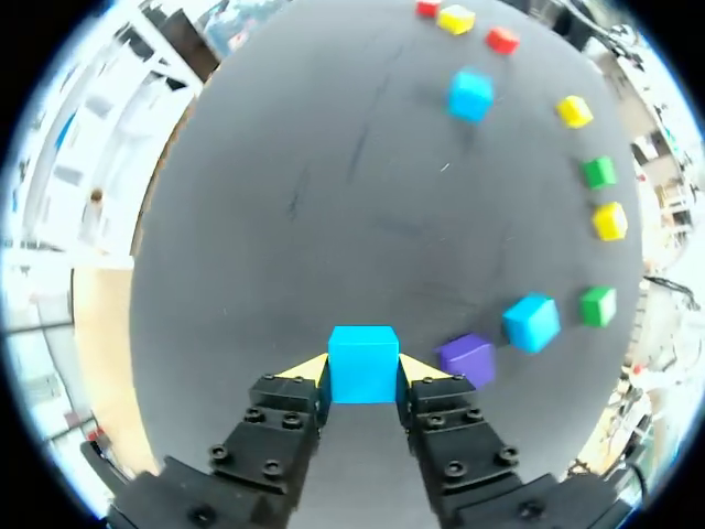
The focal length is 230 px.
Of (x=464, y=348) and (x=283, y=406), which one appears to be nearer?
(x=283, y=406)

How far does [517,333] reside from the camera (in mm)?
141

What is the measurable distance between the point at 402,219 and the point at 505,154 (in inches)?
4.61

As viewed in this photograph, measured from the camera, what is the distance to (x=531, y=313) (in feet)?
0.43

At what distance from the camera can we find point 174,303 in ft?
0.52

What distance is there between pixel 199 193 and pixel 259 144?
0.224ft

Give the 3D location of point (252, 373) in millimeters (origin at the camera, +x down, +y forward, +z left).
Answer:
(82, 156, 88)

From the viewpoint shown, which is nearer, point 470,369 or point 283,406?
point 283,406

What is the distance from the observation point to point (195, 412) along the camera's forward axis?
0.15 meters

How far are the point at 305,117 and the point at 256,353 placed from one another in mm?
195

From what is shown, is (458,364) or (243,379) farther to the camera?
(243,379)

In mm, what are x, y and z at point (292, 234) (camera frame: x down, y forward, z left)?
(-25, 158, 50)

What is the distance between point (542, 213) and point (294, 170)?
213mm

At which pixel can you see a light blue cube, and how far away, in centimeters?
(364,363), 9.4 centimeters

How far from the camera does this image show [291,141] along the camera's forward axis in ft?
0.52

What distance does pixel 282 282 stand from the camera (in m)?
0.16

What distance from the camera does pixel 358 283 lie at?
158 mm

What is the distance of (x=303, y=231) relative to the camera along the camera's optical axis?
0.520 ft
